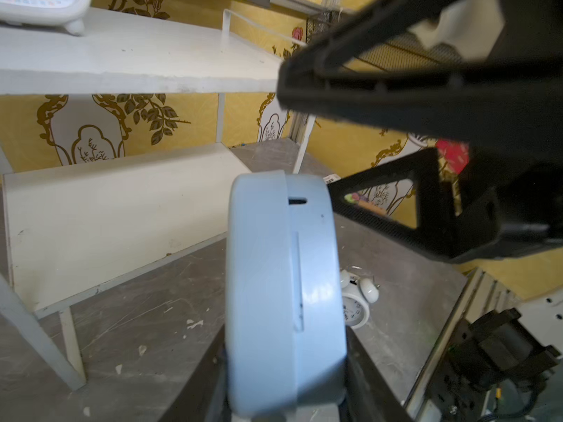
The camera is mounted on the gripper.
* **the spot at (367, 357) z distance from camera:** 0.076 m
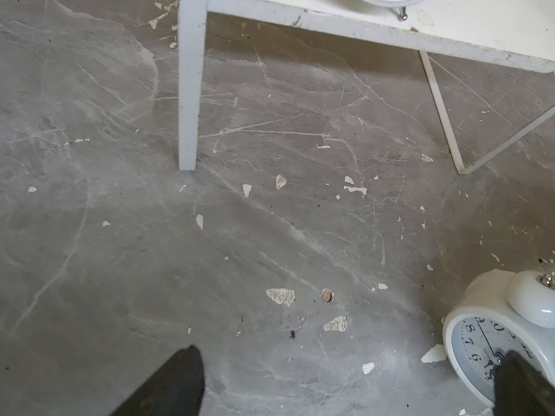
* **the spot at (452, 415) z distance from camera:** 0.268 m
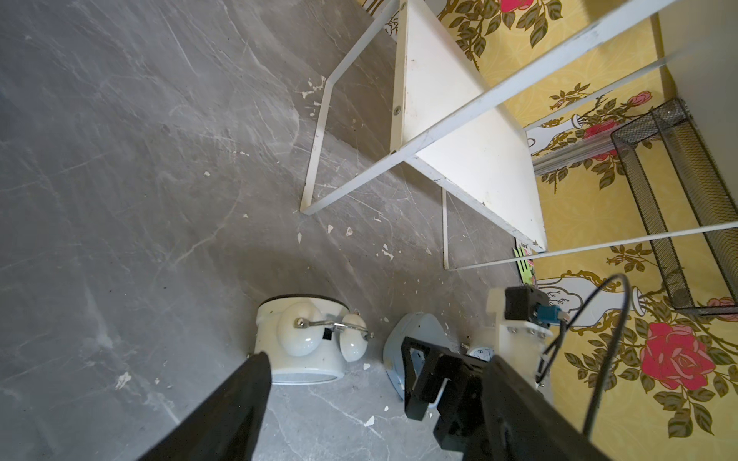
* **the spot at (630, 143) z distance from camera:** 0.727 m
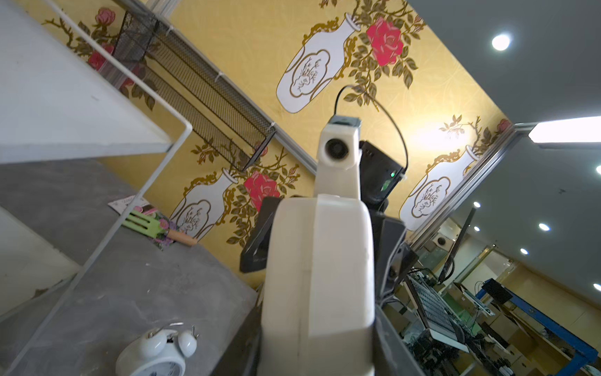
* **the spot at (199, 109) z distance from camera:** 0.728 m
